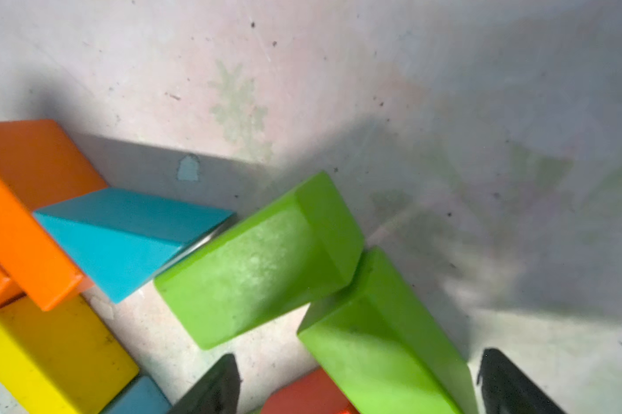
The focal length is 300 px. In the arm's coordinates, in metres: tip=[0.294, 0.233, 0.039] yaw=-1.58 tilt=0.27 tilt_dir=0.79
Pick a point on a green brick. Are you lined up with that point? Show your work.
Green brick: at (384, 360)
Where the gripper would land: (352, 359)
Gap right in the picture ≈ 0.011 m
Gap up in the picture ≈ 0.004 m
Picture right, in the arm's axes = (cos(yaw), sin(yaw)) = (cos(-1.58), sin(-1.58)) = (-0.009, -1.000)
Picture up, in the arm's axes = (-sin(yaw), cos(yaw)) = (1.000, -0.009)
Move = gap right × picture right + gap up × picture up = 0.011 × (-0.009, -1.000) + 0.004 × (1.000, -0.009) = (0.004, -0.011) m
Target = tip + move = (0.294, 0.233) + (0.004, -0.011) = (0.298, 0.222) m
Distance to move = √(0.004² + (-0.011)²) = 0.012 m
Lined up (within 0.02 m)? 0.012 < 0.02, so yes
